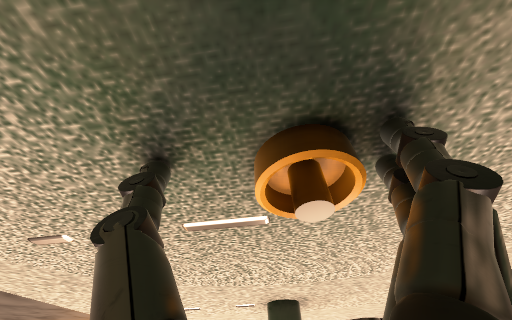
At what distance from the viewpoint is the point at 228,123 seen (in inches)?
4.56

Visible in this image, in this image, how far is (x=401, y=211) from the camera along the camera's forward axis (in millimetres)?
89

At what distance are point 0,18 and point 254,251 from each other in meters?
0.249

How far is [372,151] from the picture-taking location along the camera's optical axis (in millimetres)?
134

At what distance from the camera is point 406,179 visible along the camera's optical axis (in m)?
0.100

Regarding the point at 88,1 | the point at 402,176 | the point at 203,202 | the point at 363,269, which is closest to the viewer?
the point at 88,1

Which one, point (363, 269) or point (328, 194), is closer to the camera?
point (328, 194)

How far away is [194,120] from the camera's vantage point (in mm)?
114

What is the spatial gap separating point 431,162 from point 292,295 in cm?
41.2

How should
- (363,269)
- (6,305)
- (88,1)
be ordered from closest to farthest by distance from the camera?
1. (88,1)
2. (363,269)
3. (6,305)

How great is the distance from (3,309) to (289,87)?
0.814 meters

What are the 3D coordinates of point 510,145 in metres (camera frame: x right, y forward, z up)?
(0.165, 0.134, 0.009)

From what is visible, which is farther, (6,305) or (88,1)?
(6,305)

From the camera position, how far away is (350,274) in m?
0.312

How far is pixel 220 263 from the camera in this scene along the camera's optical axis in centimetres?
26.5

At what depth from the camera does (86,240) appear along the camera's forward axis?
0.691ft

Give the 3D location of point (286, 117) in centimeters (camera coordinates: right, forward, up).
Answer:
(1.7, 11.4, 2.4)

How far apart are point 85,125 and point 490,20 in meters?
0.197

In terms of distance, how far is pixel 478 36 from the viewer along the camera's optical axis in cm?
8.8

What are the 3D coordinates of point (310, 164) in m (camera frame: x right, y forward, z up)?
(0.033, 0.125, -0.003)

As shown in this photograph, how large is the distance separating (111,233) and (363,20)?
0.415ft

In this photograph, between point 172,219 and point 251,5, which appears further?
point 172,219

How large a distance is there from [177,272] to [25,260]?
172 millimetres
